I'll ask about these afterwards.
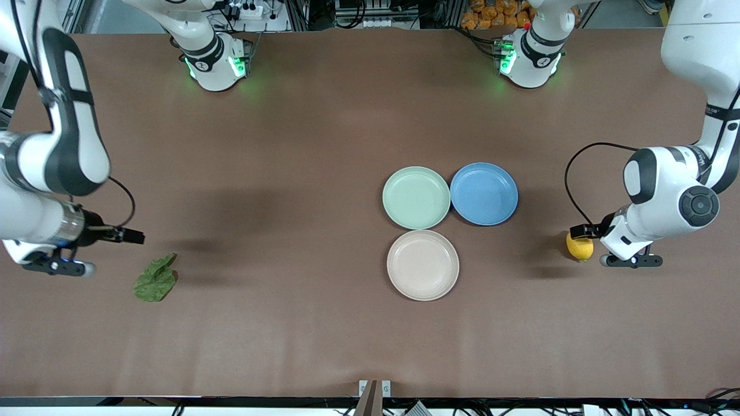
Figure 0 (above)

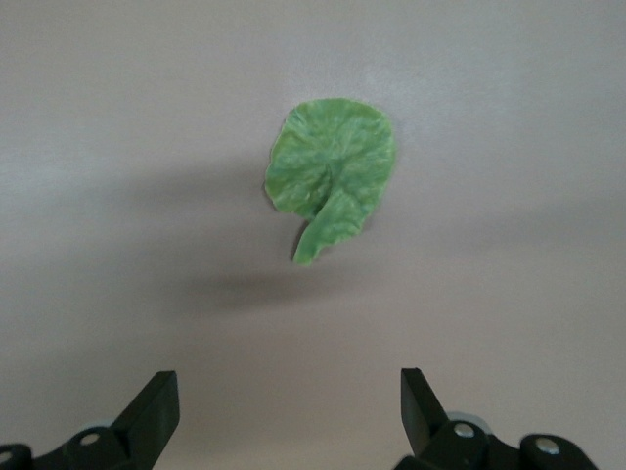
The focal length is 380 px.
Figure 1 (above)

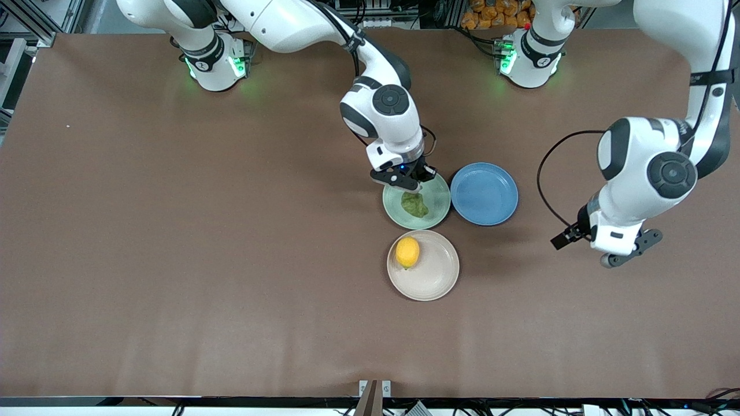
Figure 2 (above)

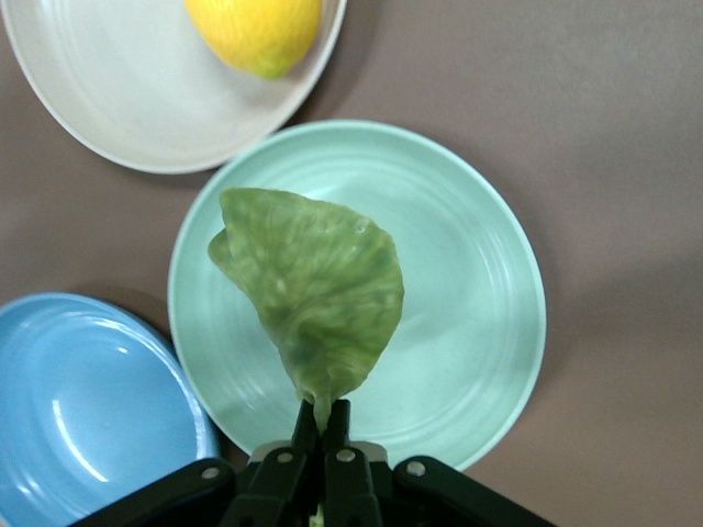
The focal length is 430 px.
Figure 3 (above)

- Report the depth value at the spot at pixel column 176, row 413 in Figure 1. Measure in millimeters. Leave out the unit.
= 149
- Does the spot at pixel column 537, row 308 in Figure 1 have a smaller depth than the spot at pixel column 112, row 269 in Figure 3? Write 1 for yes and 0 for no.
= 0
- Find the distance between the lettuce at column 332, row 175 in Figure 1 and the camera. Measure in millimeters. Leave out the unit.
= 331
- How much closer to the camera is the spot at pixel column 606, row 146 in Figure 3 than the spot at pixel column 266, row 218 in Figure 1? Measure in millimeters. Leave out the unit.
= 136
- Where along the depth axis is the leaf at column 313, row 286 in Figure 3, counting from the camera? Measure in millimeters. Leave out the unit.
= 158
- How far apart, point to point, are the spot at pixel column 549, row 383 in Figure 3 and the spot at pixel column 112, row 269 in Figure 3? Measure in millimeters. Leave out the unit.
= 278
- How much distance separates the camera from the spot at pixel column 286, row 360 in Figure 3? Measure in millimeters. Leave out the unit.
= 162
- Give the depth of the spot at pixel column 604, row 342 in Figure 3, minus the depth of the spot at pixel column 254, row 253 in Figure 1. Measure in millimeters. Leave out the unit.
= -129
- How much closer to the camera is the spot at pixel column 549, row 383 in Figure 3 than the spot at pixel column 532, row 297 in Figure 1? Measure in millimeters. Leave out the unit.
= 134
